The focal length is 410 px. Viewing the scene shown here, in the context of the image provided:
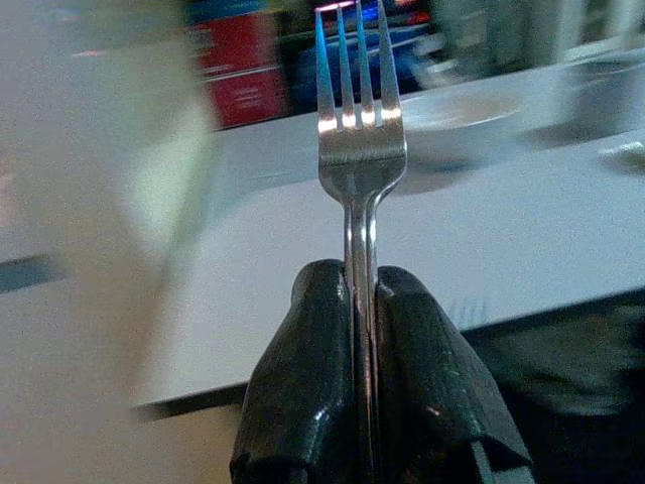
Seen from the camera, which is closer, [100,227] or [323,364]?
[323,364]

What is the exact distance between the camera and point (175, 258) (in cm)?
40.8

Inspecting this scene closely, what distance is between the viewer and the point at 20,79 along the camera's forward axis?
0.274 metres

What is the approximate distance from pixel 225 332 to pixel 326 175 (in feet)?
0.715

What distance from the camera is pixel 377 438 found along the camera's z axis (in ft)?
0.221

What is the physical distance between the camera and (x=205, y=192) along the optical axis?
21.85 inches

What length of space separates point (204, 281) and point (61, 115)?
168 mm

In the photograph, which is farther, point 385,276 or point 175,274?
point 175,274

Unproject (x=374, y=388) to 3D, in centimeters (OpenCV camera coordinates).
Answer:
(0.8, 2.6, 7.1)

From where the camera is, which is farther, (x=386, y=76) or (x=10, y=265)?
(x=10, y=265)

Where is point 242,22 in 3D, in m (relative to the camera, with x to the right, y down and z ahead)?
(-0.169, -0.439, 0.814)

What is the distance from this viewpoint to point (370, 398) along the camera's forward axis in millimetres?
70

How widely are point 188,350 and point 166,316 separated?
52mm

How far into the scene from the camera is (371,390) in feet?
0.232

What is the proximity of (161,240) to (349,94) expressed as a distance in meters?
0.308

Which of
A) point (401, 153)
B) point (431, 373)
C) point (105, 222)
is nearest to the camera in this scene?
point (431, 373)

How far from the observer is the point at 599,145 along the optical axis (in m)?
0.482

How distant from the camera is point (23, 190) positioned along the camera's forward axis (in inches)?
12.33

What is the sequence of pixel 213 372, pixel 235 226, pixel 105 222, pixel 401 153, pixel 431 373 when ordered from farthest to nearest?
1. pixel 235 226
2. pixel 105 222
3. pixel 213 372
4. pixel 401 153
5. pixel 431 373

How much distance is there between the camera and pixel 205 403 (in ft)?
0.845

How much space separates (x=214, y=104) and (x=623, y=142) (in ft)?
2.319

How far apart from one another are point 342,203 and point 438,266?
0.236m

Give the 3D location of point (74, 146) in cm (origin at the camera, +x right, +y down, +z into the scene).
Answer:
(-18.7, -7.0, 30.0)
